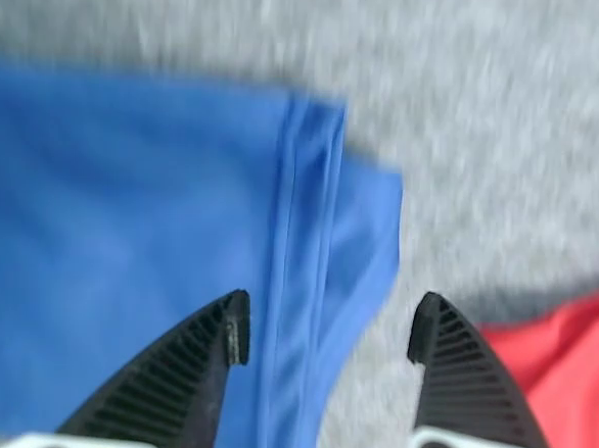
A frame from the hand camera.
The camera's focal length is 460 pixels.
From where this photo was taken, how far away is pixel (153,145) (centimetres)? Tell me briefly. 17.1 centimeters from the camera.
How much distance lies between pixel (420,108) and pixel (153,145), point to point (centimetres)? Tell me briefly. It's about 10.1 centimeters.
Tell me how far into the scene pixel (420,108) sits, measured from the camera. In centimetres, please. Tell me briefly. It's roughly 17.7 centimeters from the lens.
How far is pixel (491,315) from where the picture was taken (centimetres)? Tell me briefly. I'd estimate 19.3 centimeters.
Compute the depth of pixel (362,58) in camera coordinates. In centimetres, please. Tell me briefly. The camera is 17.2 centimeters from pixel (362,58).
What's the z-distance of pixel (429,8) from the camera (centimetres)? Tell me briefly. I'd say 17.0 centimeters.
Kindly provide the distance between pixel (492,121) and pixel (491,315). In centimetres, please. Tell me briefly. Close to 7.8 centimeters.
